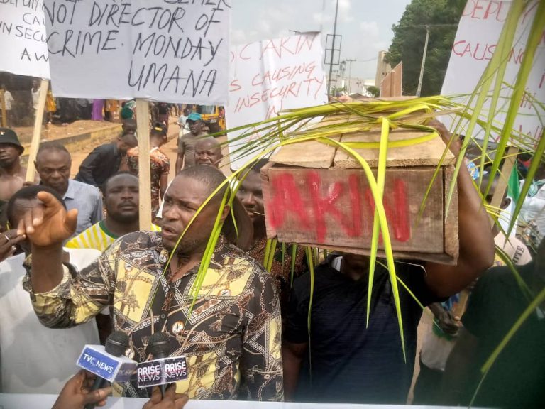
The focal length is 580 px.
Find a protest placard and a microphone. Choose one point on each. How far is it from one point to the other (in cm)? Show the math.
Protest placard: at (272, 81), depth ≈ 282.2 cm
Microphone: at (161, 364), depth ≈ 143.7 cm
Offset in the image plane ≈ 103.4 cm
Depth offset = 282.2 - 143.7 = 138.5 cm
Total distance = √(offset in the image plane² + depth offset²) = √(103.4² + 138.5²) = 172.8 cm
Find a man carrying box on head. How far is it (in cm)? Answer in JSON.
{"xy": [378, 341], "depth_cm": 191.1}
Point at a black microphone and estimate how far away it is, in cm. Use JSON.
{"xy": [159, 351], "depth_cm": 148.9}
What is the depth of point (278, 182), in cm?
136.3
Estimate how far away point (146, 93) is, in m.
2.344
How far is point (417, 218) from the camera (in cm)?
130.0
